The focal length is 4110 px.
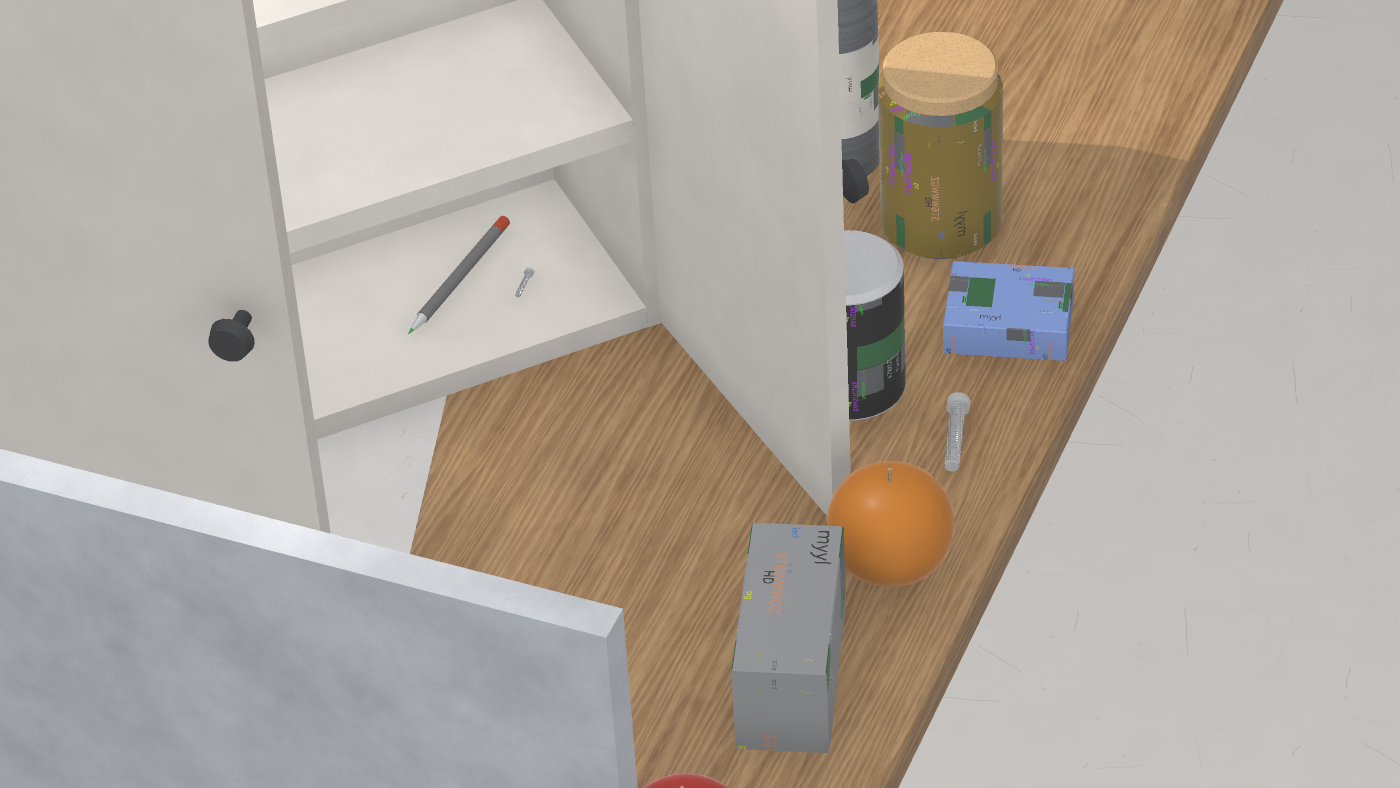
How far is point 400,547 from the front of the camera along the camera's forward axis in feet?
8.728

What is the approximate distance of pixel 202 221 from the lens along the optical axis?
2407 millimetres

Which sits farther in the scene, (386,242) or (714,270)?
(386,242)

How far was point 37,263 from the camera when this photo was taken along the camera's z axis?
2.470m

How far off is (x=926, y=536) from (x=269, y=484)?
0.410 m

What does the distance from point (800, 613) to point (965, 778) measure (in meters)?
0.899

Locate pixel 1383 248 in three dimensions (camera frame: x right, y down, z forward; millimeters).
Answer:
(638, -136, 3840)

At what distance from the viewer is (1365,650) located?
11.338 ft

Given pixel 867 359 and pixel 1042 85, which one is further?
pixel 1042 85

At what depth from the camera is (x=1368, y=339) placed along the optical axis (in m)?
3.746

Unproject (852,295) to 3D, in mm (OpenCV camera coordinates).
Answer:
(99, -64, 2659)

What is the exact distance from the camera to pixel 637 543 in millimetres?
2655

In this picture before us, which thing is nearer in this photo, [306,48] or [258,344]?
[258,344]

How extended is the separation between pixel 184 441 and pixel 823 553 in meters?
0.401

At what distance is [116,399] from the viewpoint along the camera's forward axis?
253.0 centimetres

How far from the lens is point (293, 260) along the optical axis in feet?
9.340

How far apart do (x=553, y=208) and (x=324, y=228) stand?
286 mm
